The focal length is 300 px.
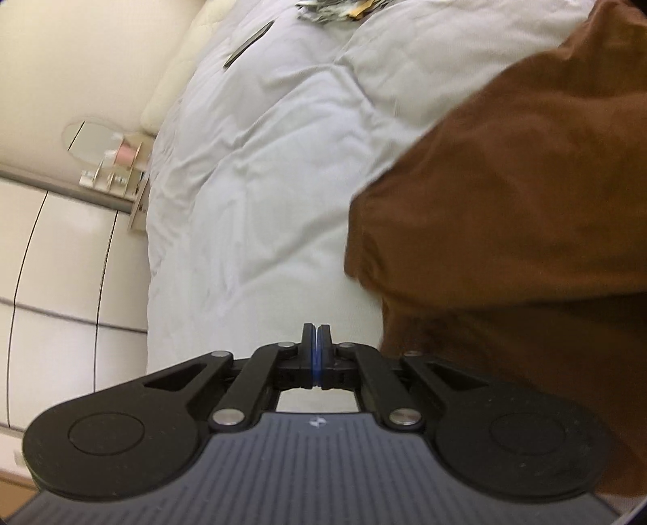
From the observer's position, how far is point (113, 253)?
1728 mm

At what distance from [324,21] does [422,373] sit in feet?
1.875

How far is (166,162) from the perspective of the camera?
86.6cm

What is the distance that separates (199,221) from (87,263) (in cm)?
157.7

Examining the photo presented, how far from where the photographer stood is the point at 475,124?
17.7 cm

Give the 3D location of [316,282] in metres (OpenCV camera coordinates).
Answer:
(-0.001, 0.024, 0.316)

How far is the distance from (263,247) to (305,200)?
0.095m

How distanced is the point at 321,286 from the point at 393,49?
287 mm

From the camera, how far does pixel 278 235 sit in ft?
1.285

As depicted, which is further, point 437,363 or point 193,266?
point 193,266

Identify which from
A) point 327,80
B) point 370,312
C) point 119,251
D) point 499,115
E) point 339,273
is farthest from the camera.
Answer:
point 119,251

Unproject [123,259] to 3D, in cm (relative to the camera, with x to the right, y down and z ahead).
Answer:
(-133.6, -0.3, 176.9)

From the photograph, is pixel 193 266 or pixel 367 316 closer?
pixel 367 316

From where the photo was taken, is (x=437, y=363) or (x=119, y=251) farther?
(x=119, y=251)

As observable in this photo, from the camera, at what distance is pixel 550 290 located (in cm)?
11.3

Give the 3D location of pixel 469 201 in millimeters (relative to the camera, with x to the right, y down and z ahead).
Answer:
(95, -36, 168)

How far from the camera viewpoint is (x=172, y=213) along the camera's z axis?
0.820 metres

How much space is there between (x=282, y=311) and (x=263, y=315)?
40mm

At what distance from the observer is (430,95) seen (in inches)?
9.09

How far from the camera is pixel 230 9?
836 mm

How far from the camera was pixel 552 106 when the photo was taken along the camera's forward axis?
0.409 feet

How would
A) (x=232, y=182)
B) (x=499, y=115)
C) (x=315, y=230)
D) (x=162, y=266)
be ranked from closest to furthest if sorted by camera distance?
(x=499, y=115) < (x=315, y=230) < (x=232, y=182) < (x=162, y=266)

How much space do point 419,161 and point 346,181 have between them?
11.3 centimetres
